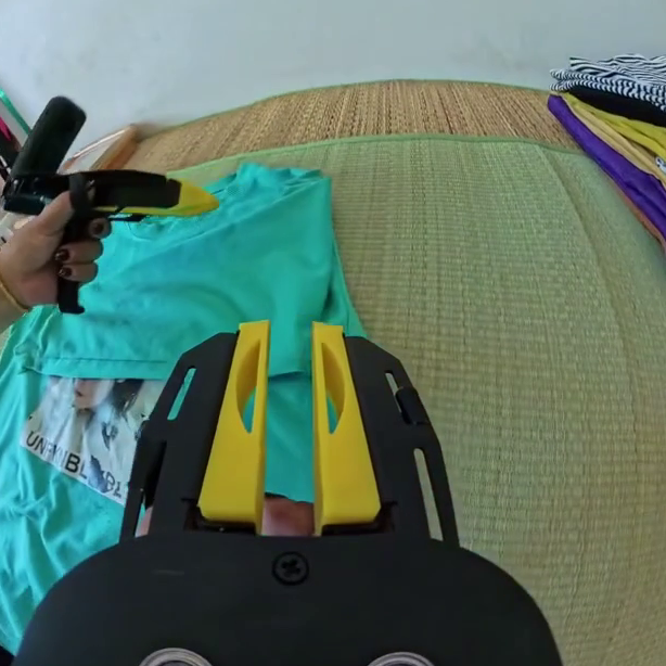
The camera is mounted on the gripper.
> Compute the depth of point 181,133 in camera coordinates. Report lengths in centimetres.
Approx. 64.5 cm.
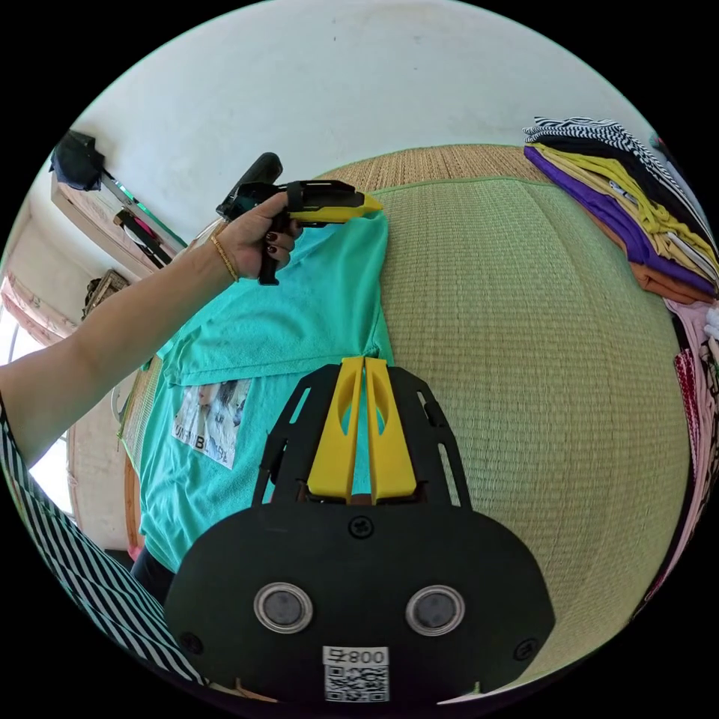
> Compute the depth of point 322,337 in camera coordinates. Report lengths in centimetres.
Approx. 25.8 cm.
